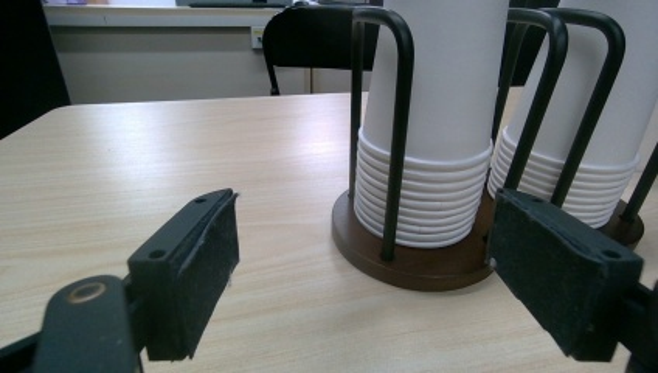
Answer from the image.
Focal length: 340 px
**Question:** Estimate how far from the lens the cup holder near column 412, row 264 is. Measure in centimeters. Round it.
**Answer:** Maybe 18 cm.

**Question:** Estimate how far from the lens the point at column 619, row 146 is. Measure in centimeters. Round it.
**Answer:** Maybe 18 cm.

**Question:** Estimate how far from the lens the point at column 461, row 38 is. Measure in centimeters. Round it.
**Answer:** Maybe 14 cm.

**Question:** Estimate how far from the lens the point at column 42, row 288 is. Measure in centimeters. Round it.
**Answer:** Maybe 18 cm.

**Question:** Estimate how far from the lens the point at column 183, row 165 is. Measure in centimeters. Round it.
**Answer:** Maybe 31 cm.

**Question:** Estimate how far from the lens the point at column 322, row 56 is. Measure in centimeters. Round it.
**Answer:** Maybe 100 cm.

